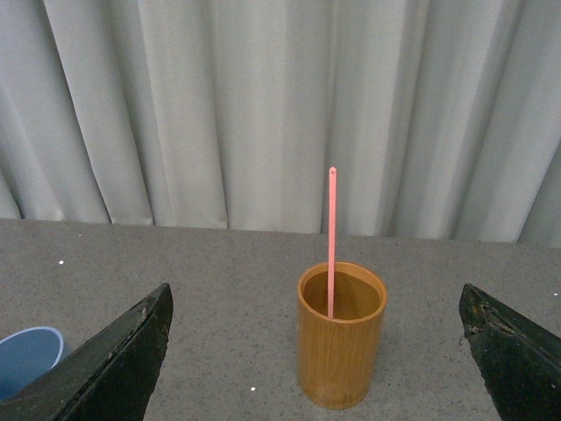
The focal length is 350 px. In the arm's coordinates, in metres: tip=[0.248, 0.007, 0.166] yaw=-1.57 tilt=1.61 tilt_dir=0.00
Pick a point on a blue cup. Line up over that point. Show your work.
Blue cup: pixel (33, 350)
Where the gripper would land: below the picture
Offset right in the picture: about -0.231 m
Offset up in the picture: about 0.135 m
Picture right, in the arm's axes = (cos(yaw), sin(yaw)) = (cos(-1.57), sin(-1.57)) = (0.001, -1.000)
Picture up, in the arm's axes = (-sin(yaw), cos(yaw)) = (1.000, 0.001)
Move = offset right * picture right + offset up * picture up = -0.231 * (0.001, -1.000) + 0.135 * (1.000, 0.001) = (0.135, 0.231) m
Target = tip + move = (0.248, 0.007) + (0.135, 0.231) = (0.383, 0.238) m
Distance to move = sqrt(0.135^2 + 0.231^2) = 0.268 m
Lined up before the move (within 0.02 m)? 0.268 >= 0.02, so no
